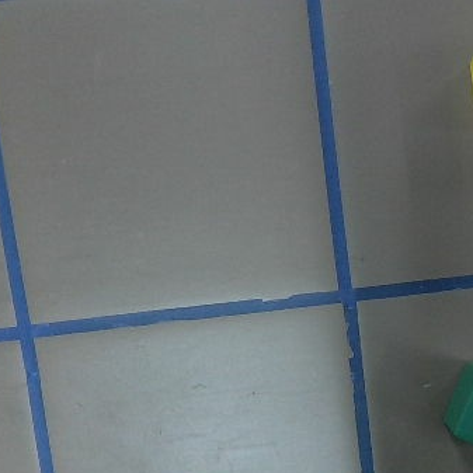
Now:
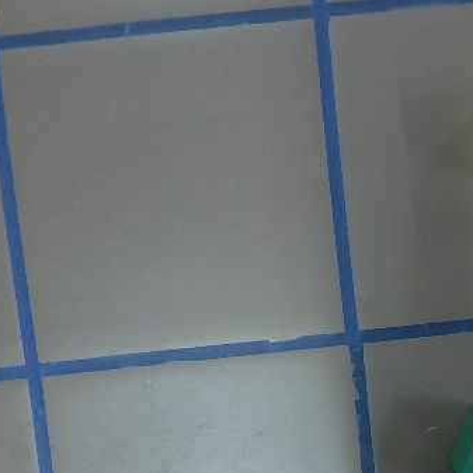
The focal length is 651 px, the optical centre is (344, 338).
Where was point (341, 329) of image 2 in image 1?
[334, 287]
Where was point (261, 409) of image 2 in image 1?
[255, 368]
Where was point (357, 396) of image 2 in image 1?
[351, 354]
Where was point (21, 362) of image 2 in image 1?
[13, 324]
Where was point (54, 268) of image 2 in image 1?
[43, 228]
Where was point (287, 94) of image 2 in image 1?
[276, 46]
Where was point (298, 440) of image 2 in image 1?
[292, 398]
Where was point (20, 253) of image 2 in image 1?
[8, 213]
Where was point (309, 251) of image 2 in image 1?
[301, 208]
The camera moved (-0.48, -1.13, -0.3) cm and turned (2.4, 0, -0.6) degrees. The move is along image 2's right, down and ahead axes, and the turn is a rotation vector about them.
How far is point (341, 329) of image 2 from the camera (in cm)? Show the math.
Same point in image 1: (334, 287)
Lens distortion: small
Corrected for the turn = (334, 287) rotated by (-2.4, 0, 0.6) degrees = (334, 314)
Disparity in y = 314 - 329 = -15 px
Pixels from centre = 314 - 338 = -24 px
Depth = (focal length · move down - pixels from centre · move ahead) / disparity = (651 · (-1.13) - (-24) · (-0.3)) / (-15) = (-735.63 - 7.2) / (-15) = -742.83 / (-15) = 49.5 cm
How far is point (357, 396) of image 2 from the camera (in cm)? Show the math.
Same point in image 1: (351, 354)
Lens distortion: small
Corrected for the turn = (351, 354) rotated by (-2.4, 0, 0.6) degrees = (351, 381)
Disparity in y = 381 - 396 = -15 px
Pixels from centre = 381 - 338 = 43 px
Depth = (focal length · move down - pixels from centre · move ahead) / disparity = (651 · (-1.13) - 43 · (-0.3)) / (-15) = (-735.63 - (-12.9)) / (-15) = -722.73 / (-15) = 48.2 cm
